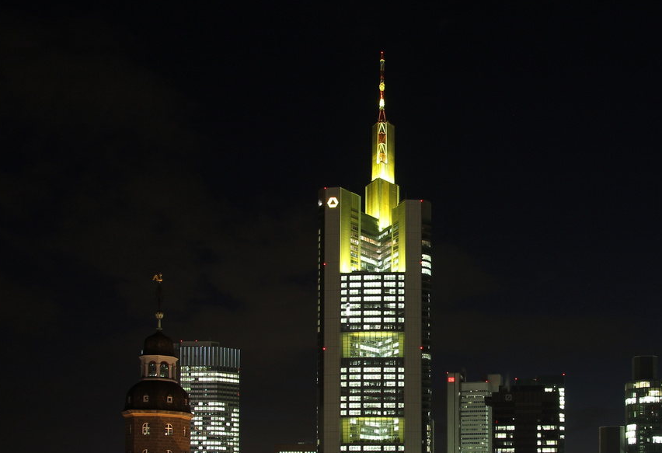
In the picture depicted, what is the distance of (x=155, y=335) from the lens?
70.4 m

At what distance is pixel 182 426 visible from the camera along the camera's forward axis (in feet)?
227

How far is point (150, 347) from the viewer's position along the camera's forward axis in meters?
70.1

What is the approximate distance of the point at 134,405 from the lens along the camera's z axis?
67932 mm

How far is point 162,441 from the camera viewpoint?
68.0 metres

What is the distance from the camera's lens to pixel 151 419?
67863 millimetres
